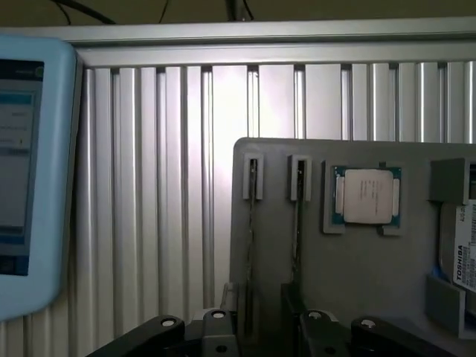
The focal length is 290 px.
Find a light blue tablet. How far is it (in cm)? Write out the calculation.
Location: (30, 172)
Opposite edges: (40, 38), (40, 308)
Span in the image = 308 - 38 = 270 px
True span ≈ 20.5 cm
Distance = focal length * true span / span in the image = 290 * 20.5 / 270 = 22.0 cm
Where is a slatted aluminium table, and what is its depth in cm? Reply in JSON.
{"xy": [163, 186], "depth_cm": 25.4}
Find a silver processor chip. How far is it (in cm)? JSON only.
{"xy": [367, 195], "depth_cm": 22.6}
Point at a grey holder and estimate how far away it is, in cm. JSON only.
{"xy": [357, 297], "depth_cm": 24.0}
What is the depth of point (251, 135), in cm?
25.0
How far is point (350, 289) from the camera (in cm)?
24.0
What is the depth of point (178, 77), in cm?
25.1
